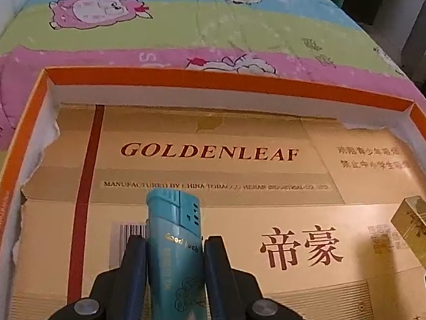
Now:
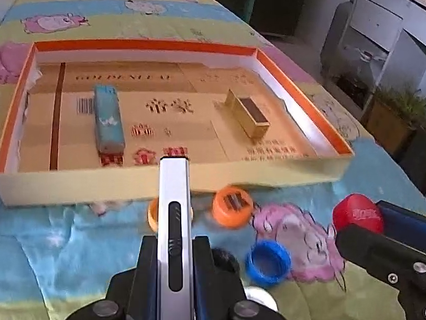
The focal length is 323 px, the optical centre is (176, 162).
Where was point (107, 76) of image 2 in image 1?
[182, 148]
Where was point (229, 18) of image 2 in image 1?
[342, 19]
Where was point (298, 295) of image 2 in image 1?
out of view
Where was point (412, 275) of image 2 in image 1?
on the gripper
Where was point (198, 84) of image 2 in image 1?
[341, 177]
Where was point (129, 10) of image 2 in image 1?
out of view
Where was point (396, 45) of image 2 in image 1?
out of view
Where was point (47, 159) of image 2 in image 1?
out of view
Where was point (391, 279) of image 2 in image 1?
on the gripper
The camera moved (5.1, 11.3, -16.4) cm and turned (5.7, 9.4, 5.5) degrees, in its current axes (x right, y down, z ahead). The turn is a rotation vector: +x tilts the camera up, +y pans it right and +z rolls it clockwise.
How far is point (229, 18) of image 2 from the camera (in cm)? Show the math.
Match in image 1: (342, 19)
Lens distortion: too large to triangulate
Depth by eye ≈ 65.2 cm
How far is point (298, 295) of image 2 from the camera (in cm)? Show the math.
Match in image 1: out of view, so can't triangulate
Depth by eye ≈ 19.5 cm
